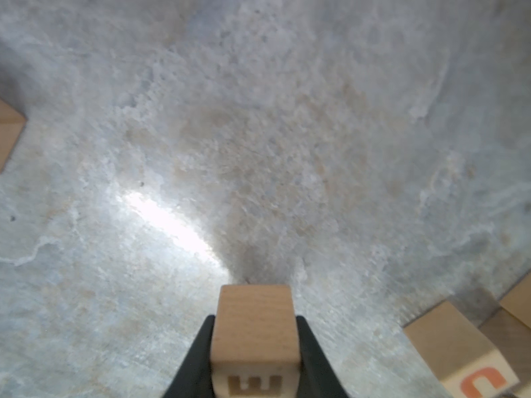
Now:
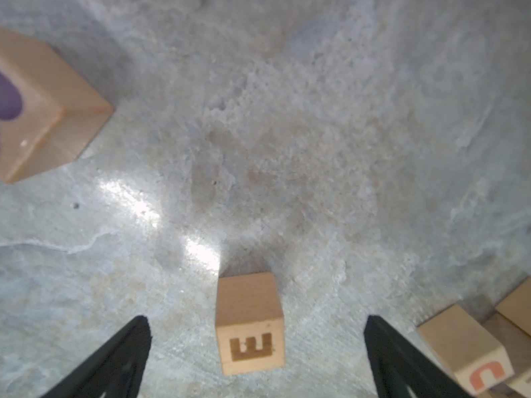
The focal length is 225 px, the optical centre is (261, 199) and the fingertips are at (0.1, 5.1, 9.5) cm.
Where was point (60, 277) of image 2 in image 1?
[13, 289]
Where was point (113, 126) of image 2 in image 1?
[29, 135]
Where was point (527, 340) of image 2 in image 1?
out of view
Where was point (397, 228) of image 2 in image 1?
[357, 218]
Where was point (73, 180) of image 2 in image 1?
[4, 193]
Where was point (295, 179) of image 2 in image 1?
[227, 172]
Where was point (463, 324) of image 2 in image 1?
[452, 324]
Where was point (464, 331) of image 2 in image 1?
[453, 332]
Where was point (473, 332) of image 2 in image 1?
[464, 333]
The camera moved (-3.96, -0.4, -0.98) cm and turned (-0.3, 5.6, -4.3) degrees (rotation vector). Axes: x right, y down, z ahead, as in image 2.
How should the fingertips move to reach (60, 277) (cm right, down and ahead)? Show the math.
Same point in image 1: (13, 289)
Lens distortion: small
Corrected for the turn = (13, 289) rotated by (0.3, -5.6, 4.3) degrees = (-48, 277)
Shift in x = -48 − 60 = -108 px
Pixels from centre = -48 − 261 = -309 px
Depth = (focal length × move right − pixels from centre × move ahead) / shift = (225 × (-3.96) − (-309) × (-0.98)) / (-108) = (-891 − 302.82) / (-108) = -1193.82 / (-108) = 11.1 cm
Right of the camera ≈ -9.9 cm
Down from the camera ≈ 3.6 cm
Offset = (right, down, depth) − fingertips = (-9.9, 3.6, 11.1) − (0.1, 5.1, 9.5) = (-10.0, -1.5, 1.6) cm
Between the fingers? no
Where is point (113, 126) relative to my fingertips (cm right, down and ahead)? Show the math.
Same point in image 1: (29, 135)
Lens distortion: small
Corrected for the turn = (29, 135) rotated by (0.3, -5.6, 4.3) degrees = (-16, 106)
Shift in x = -16 − 113 = -129 px
Pixels from centre = -16 − 261 = -277 px
Depth = (focal length × move right − pixels from centre × move ahead) / shift = (225 × (-3.96) − (-277) × (-0.98)) / (-129) = (-891 − 271.46) / (-129) = -1162.46 / (-129) = 9.0 cm
Right of the camera ≈ -5.9 cm
Down from the camera ≈ -2.7 cm
Offset = (right, down, depth) − fingertips = (-5.9, -2.7, 9.0) − (0.1, 5.1, 9.5) = (-6.0, -7.8, -0.5) cm
Between the fingers? no
